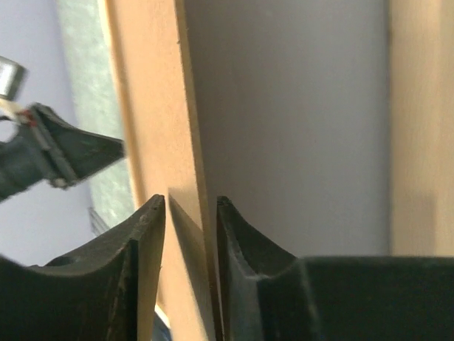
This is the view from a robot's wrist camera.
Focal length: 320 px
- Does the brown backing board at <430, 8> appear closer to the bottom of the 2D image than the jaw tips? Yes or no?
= No.
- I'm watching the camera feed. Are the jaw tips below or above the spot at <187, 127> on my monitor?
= Below.
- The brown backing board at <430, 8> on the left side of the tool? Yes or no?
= No.
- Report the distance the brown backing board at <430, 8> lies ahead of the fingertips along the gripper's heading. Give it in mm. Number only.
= 25
